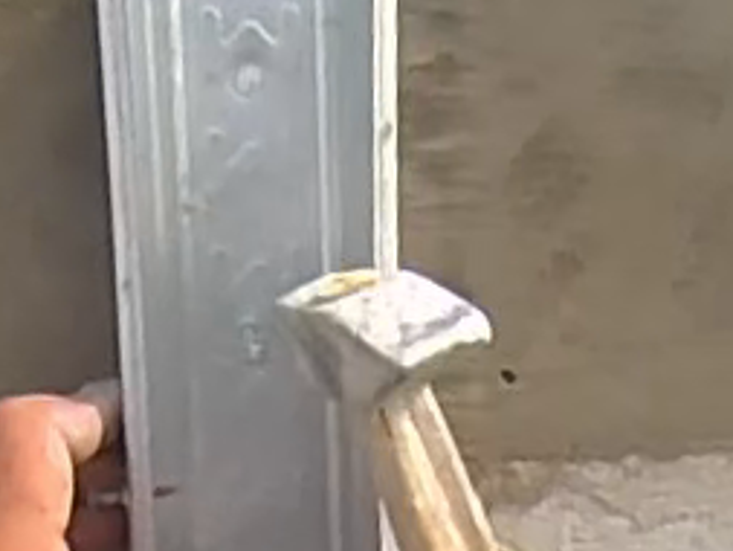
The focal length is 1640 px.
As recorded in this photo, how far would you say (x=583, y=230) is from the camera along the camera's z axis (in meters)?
0.458

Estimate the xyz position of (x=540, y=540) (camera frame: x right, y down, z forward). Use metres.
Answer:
(0.050, 0.077, 0.476)

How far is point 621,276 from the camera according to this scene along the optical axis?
0.462m

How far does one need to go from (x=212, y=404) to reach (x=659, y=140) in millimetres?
143

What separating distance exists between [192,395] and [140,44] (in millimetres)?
98

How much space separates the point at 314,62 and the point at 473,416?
0.358 ft

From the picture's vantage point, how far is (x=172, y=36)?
0.436m

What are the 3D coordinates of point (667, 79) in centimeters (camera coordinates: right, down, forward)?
(8.2, -5.3, 45.0)

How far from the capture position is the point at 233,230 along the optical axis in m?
0.449

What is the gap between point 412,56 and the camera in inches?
17.47

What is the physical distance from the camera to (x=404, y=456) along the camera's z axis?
1.200ft

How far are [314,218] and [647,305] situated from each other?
98 millimetres

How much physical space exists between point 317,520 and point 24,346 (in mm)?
96

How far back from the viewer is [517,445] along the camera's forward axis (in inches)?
18.47

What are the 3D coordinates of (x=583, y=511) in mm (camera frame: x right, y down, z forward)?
(63, 68, 476)

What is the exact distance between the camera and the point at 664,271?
463 mm

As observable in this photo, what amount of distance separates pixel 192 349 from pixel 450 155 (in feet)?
0.292

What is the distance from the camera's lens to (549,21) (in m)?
0.444
